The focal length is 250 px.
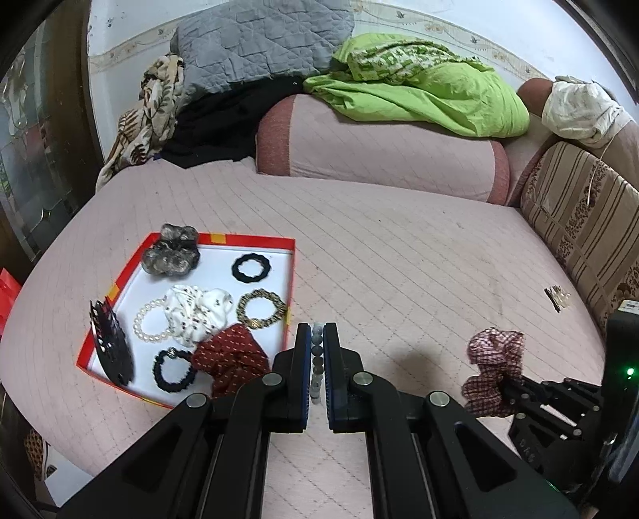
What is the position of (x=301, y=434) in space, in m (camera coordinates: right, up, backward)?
(-0.016, -0.164, -0.202)

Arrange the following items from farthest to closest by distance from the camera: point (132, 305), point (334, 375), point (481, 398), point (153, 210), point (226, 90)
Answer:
1. point (226, 90)
2. point (153, 210)
3. point (132, 305)
4. point (481, 398)
5. point (334, 375)

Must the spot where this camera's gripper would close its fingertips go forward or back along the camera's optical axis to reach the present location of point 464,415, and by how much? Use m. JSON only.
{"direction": "back", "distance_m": 0.076}

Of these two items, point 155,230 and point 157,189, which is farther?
point 157,189

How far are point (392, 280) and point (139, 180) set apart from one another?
0.71m

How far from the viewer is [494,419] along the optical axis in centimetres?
20.3

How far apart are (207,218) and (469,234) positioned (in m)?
0.56

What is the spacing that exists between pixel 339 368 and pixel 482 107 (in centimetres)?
78.3

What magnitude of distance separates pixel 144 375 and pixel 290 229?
329 millimetres

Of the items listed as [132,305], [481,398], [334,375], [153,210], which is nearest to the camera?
[334,375]

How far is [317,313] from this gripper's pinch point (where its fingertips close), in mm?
185

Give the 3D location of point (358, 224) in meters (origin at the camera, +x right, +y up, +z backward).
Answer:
(0.078, 0.083, -0.460)

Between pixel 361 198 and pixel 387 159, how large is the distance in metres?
0.16

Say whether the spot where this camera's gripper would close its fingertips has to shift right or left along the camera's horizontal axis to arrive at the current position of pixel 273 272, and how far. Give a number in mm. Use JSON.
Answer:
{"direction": "left", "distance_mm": 64}

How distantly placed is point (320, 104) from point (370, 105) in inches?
5.57

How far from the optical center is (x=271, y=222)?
444 mm

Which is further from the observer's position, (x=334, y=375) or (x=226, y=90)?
(x=226, y=90)

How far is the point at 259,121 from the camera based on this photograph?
1.924 ft

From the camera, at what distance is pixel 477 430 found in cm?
4.7

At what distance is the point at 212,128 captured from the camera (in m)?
0.57

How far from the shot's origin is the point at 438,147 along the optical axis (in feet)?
1.85

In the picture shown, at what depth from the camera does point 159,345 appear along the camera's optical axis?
24.3 centimetres

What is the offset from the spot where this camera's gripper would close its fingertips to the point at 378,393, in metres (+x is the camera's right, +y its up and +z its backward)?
(0.019, -0.005, 0.061)

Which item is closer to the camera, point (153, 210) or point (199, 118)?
point (153, 210)

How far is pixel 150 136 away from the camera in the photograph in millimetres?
568

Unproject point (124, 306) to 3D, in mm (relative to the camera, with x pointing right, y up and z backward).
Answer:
(-282, -57, -273)

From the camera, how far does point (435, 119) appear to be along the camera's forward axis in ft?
1.70
